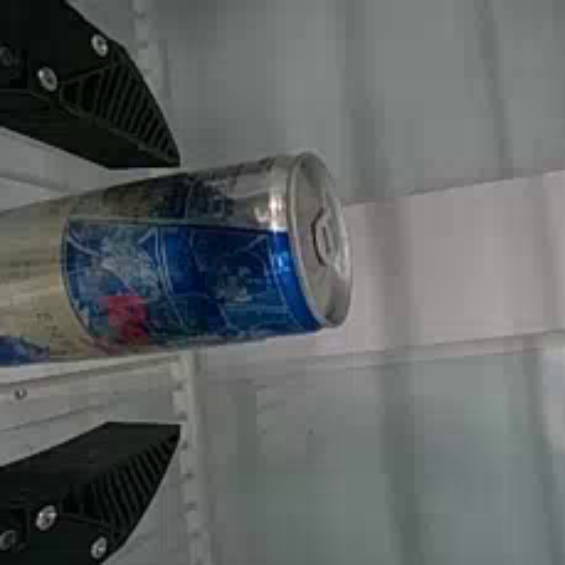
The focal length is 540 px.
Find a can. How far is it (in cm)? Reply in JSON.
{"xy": [191, 260], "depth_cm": 14.0}
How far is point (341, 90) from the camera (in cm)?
31.9
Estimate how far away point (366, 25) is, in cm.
31.5
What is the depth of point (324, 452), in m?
0.326
